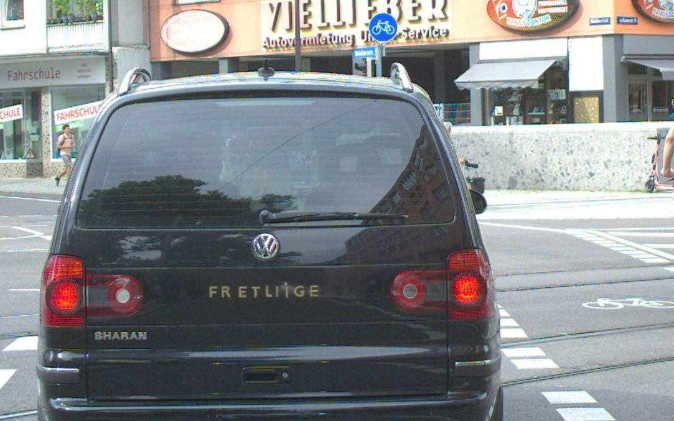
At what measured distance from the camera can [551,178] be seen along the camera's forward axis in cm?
4752

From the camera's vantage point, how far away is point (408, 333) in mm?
7284

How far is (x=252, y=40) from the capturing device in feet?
211

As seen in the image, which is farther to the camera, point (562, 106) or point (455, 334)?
point (562, 106)

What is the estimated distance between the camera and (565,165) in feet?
155

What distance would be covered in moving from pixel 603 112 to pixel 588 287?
36.4m

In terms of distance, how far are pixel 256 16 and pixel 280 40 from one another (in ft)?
4.20

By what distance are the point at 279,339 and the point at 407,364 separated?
17.4 inches

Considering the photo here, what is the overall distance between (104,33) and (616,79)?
19.2 metres

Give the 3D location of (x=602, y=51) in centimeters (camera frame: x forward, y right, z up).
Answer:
(5529, 691, 411)

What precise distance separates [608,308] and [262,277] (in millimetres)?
10265

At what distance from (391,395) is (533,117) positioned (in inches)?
1978

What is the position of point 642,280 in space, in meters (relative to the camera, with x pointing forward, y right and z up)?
(20.20, 2.90, -0.66)

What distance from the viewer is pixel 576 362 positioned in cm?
1352

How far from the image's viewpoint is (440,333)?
7.31m

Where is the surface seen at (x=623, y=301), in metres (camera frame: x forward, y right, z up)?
(17.64, 2.38, -0.75)

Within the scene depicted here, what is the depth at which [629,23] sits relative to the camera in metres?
54.5

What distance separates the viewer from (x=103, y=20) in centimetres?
6741

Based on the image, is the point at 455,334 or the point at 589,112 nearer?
the point at 455,334

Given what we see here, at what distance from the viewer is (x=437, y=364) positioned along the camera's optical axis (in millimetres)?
7220
